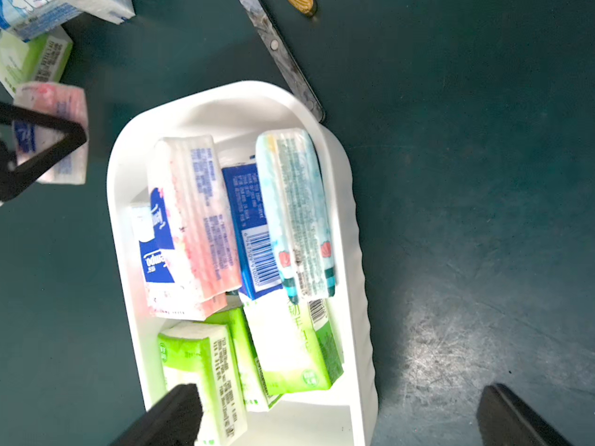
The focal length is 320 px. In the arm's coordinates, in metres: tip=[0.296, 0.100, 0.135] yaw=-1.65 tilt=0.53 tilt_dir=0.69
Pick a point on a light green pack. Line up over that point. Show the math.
Light green pack: pixel (293, 336)
Going straight down, the gripper lands at: (410, 291)
Offset right in the picture ≈ -0.071 m
Offset up in the picture ≈ -0.027 m
Picture right, in the arm's axes = (cos(yaw), sin(yaw)) = (cos(-1.65), sin(-1.65)) = (-0.079, -0.997)
Picture up, in the arm's axes = (-sin(yaw), cos(yaw)) = (0.997, -0.079)
Move = offset right · picture right + offset up · picture up = -0.071 · (-0.079, -0.997) + (-0.027) · (0.997, -0.079) = (-0.021, 0.073) m
Target = tip + move = (0.296, 0.100) + (-0.021, 0.073) = (0.275, 0.173) m
Length of the move = √((-0.021)² + 0.073²) = 0.076 m
Lined up before the move (within 0.02 m)? 0.076 ≥ 0.02, so no
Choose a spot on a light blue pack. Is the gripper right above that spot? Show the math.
Light blue pack: pixel (27, 12)
Going straight down, the gripper lands at: (410, 291)
Offset right in the picture ≈ -0.304 m
Offset up in the picture ≈ 0.198 m
Picture right, in the arm's axes = (cos(yaw), sin(yaw)) = (cos(-1.65), sin(-1.65)) = (-0.079, -0.997)
Picture up, in the arm's axes = (-sin(yaw), cos(yaw)) = (0.997, -0.079)
Move = offset right · picture right + offset up · picture up = -0.304 · (-0.079, -0.997) + 0.198 · (0.997, -0.079) = (0.221, 0.287) m
Target = tip + move = (0.296, 0.100) + (0.221, 0.287) = (0.517, 0.387) m
Length of the move = √(0.221² + 0.287²) = 0.362 m
Lined up (within 0.02 m)? 0.362 ≥ 0.02, so no
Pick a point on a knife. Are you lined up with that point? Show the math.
Knife: pixel (274, 43)
Going straight down, the gripper lands at: (410, 291)
Offset right in the picture ≈ -0.096 m
Offset up in the picture ≈ 0.160 m
Picture right, in the arm's axes = (cos(yaw), sin(yaw)) = (cos(-1.65), sin(-1.65)) = (-0.079, -0.997)
Picture up, in the arm's axes = (-sin(yaw), cos(yaw)) = (0.997, -0.079)
Move = offset right · picture right + offset up · picture up = -0.096 · (-0.079, -0.997) + 0.160 · (0.997, -0.079) = (0.167, 0.083) m
Target = tip + move = (0.296, 0.100) + (0.167, 0.083) = (0.463, 0.183) m
Length of the move = √(0.167² + 0.083²) = 0.186 m
Lined up (within 0.02 m)? 0.186 ≥ 0.02, so no
